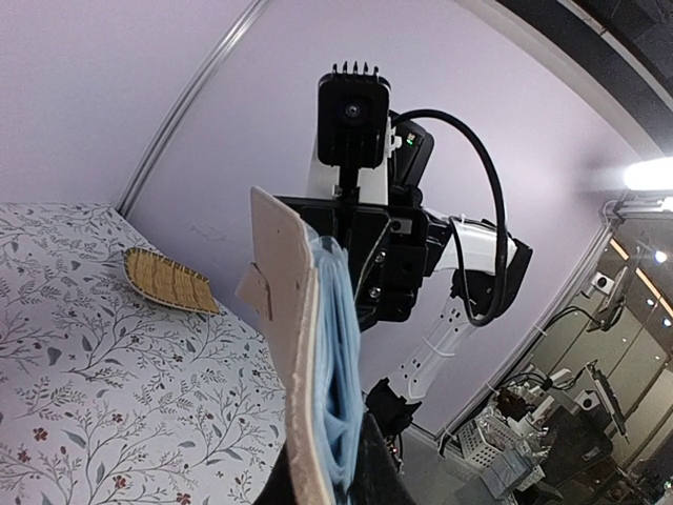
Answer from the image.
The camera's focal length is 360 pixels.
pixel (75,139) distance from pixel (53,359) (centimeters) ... 46
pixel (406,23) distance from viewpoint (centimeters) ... 74
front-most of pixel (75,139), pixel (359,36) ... pixel (75,139)
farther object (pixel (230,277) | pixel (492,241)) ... pixel (230,277)
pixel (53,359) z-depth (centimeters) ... 33
